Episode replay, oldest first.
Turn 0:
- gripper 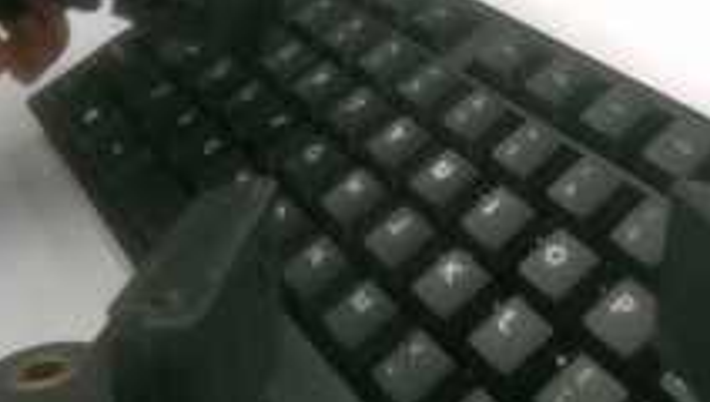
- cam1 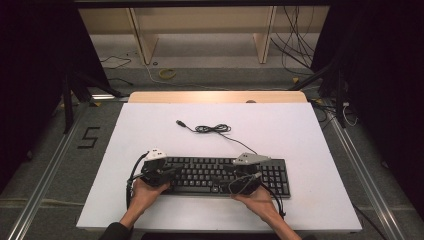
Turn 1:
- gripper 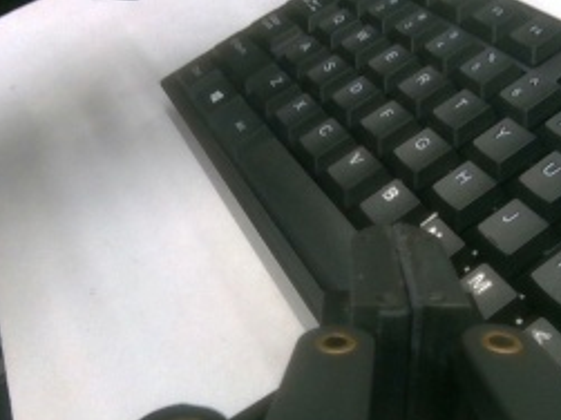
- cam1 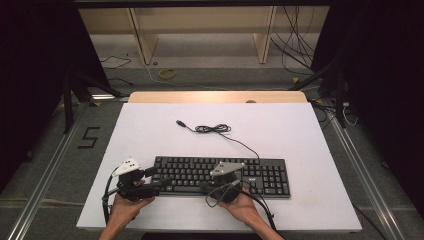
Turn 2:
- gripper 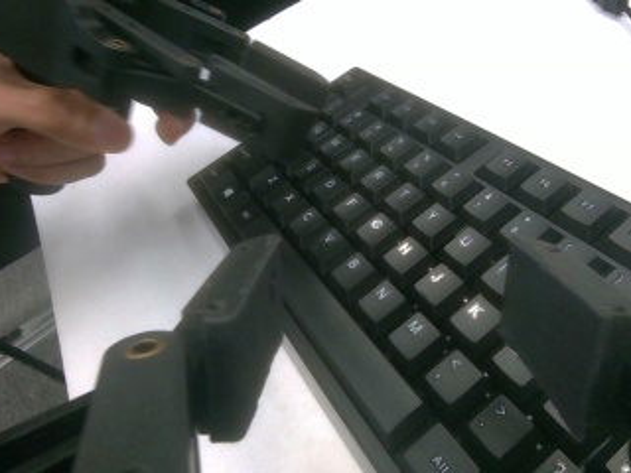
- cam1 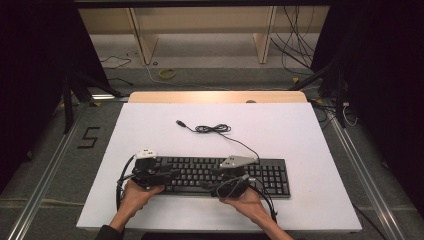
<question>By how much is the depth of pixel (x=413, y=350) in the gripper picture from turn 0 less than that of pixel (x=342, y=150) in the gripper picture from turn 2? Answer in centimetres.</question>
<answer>6.2 cm</answer>
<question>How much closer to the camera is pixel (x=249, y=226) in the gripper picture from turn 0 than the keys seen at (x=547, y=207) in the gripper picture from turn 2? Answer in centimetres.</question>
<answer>6.5 cm</answer>
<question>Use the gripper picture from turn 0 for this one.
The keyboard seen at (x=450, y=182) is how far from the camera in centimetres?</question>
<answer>17.6 cm</answer>
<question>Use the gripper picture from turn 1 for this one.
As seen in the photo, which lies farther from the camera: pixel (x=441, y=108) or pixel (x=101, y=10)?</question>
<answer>pixel (x=101, y=10)</answer>
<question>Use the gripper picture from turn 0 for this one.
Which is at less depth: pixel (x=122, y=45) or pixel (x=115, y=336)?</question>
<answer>pixel (x=115, y=336)</answer>
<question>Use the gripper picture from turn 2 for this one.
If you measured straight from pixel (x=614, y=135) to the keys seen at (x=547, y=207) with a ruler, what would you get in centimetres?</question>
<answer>7.7 cm</answer>
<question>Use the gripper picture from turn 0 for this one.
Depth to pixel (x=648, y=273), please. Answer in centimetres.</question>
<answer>14.7 cm</answer>
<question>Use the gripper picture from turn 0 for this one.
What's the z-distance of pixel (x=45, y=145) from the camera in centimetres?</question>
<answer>27.1 cm</answer>
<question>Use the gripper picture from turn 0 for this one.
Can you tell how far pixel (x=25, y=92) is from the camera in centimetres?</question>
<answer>29.6 cm</answer>
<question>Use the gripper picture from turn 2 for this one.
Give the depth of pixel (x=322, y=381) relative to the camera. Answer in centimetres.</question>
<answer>14.9 cm</answer>
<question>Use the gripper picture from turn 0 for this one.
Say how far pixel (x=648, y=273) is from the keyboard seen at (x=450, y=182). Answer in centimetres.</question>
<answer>5.1 cm</answer>
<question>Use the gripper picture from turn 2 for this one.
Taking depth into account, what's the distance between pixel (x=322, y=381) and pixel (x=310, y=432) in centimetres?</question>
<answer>2.1 cm</answer>
